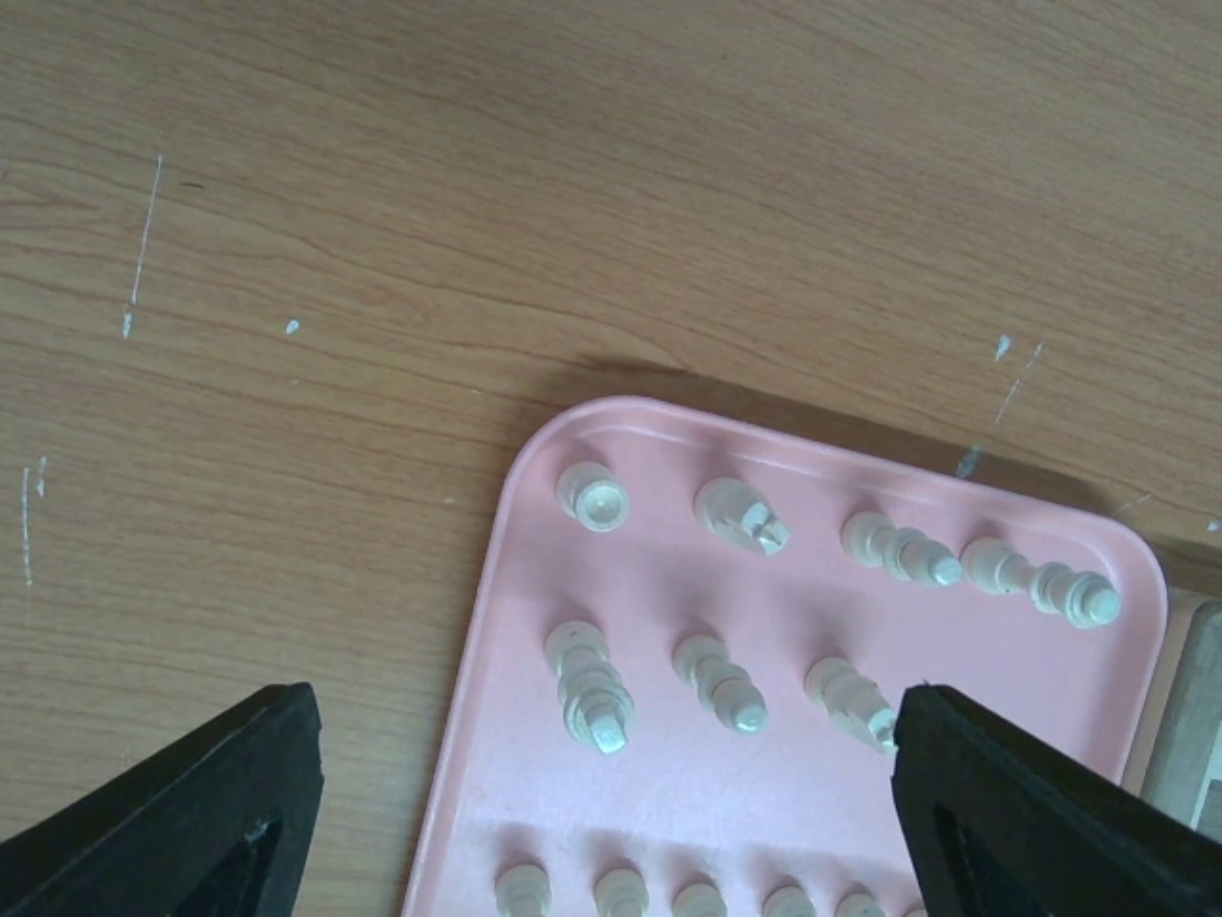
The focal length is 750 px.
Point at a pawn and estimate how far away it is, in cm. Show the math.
Position in the image: (909, 554)
Endpoints: (892, 574), (912, 529)
Size in pixels = √((912 − 892)² + (574 − 529)²) = 49 px
Actual size ≈ 1.4 cm
Distance = focal length × actual size ÷ size in pixels = 750 × 1.4 ÷ 49 = 21.4 cm
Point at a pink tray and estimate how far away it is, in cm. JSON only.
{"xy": [787, 803], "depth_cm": 23.6}
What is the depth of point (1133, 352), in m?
0.24
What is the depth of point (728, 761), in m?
0.23
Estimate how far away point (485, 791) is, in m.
0.22
